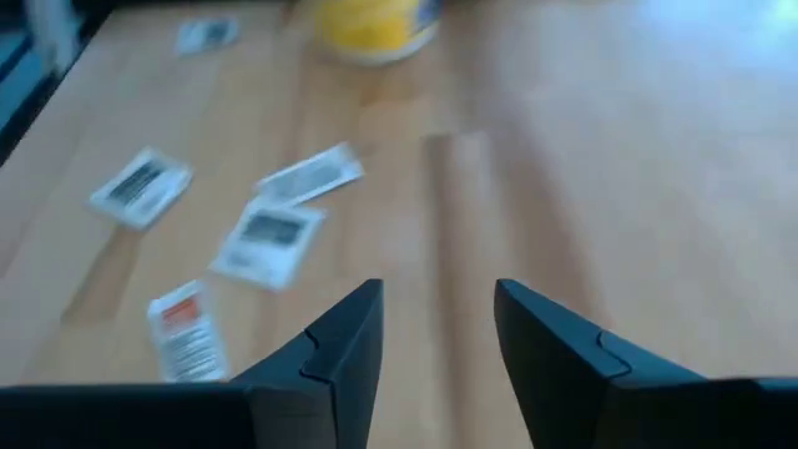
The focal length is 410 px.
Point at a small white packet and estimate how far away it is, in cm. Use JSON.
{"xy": [137, 195], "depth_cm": 26.9}
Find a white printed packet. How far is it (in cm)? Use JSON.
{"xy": [187, 341], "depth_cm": 21.3}
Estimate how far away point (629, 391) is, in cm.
5.3
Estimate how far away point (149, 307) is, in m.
0.225
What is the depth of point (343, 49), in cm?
33.2
